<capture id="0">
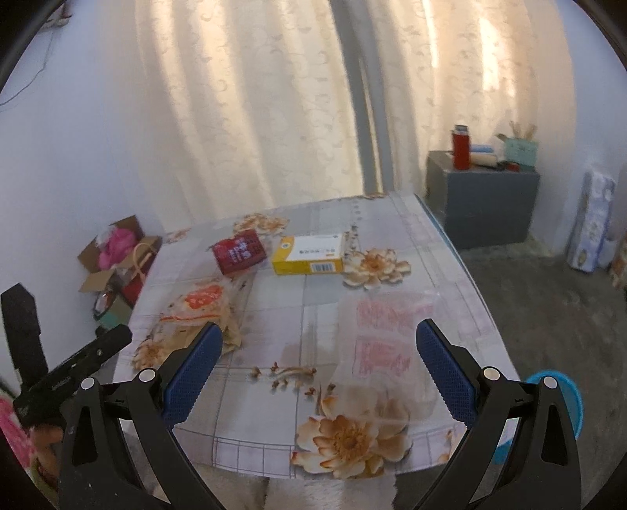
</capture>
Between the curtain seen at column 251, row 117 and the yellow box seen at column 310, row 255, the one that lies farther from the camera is the curtain.
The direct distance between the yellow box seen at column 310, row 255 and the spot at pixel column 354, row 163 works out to eighty-six centimetres.
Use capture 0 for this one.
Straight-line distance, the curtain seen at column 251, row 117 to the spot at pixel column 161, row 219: seventy-six centimetres.
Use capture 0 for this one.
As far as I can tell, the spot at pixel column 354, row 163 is one hundred eight centimetres from the camera.
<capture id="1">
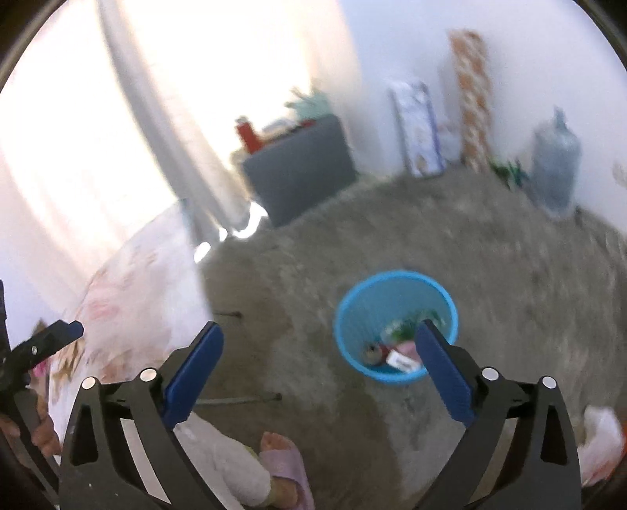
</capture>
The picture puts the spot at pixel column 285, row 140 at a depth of ninety-nine centimetres.
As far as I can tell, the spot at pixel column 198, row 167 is one hundred centimetres from the camera.
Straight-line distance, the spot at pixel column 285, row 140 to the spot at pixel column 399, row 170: sixty-five centimetres.
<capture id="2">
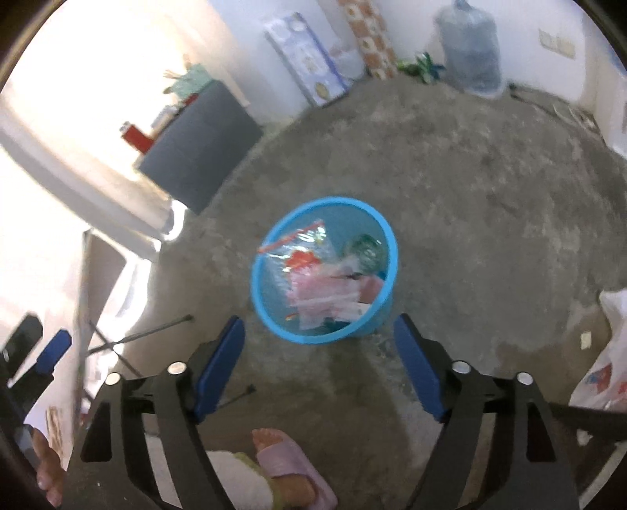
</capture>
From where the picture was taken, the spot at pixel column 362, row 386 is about forty-four centimetres away.
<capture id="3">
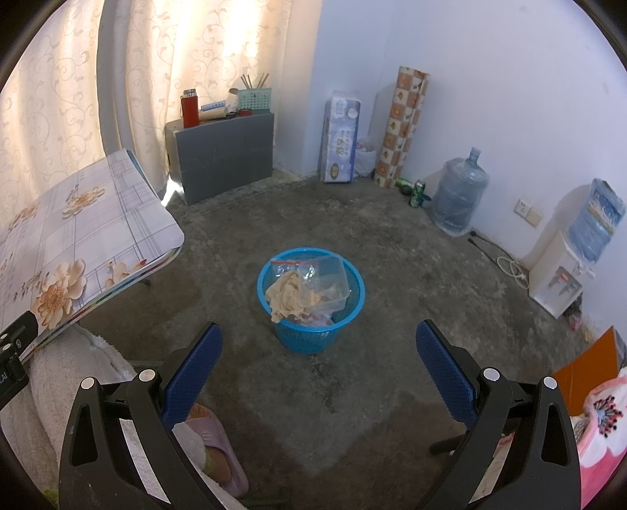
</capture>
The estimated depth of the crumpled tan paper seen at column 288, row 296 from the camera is fifty-one centimetres.
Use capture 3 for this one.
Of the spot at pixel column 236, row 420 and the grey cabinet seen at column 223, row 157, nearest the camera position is the spot at pixel column 236, row 420.
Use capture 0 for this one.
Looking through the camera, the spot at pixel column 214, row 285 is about thirty-seven centimetres away.
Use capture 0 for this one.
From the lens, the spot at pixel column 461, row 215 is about ninety-one centimetres away.
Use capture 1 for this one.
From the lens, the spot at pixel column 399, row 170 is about one hundred twenty-four centimetres away.
